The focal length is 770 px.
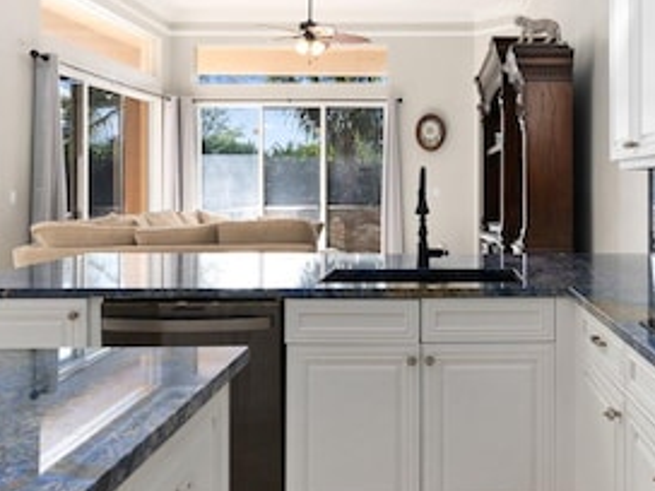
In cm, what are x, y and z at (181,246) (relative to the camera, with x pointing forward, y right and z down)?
(483, -85, -1)

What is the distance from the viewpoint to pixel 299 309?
2612 millimetres

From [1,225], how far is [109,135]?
215 centimetres

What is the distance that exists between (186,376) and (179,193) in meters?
7.42

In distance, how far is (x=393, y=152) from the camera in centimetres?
817

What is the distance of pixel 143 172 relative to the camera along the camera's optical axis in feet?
27.5

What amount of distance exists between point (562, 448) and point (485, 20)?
19.9 ft

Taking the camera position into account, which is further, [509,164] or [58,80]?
[58,80]

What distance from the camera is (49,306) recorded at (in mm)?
2674

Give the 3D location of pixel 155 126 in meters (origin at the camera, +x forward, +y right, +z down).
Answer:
(8.45, -1.78, -1.29)

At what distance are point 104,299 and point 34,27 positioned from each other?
12.9 ft

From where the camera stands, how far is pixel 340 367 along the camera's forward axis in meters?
2.61

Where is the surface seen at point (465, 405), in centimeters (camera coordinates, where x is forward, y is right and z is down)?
(257, 47, 53)

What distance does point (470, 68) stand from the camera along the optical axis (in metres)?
7.98

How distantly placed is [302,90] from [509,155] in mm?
4161

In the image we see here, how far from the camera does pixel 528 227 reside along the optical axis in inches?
161

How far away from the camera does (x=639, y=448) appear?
171 centimetres

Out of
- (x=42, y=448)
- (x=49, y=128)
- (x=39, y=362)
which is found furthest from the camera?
(x=49, y=128)

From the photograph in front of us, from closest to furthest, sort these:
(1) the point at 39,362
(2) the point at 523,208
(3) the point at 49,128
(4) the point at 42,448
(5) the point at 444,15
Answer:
1. (4) the point at 42,448
2. (1) the point at 39,362
3. (2) the point at 523,208
4. (3) the point at 49,128
5. (5) the point at 444,15

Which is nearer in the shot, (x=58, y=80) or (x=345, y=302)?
(x=345, y=302)

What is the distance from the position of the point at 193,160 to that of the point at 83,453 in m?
7.80

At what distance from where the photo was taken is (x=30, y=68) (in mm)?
5828

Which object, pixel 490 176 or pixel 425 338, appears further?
pixel 490 176
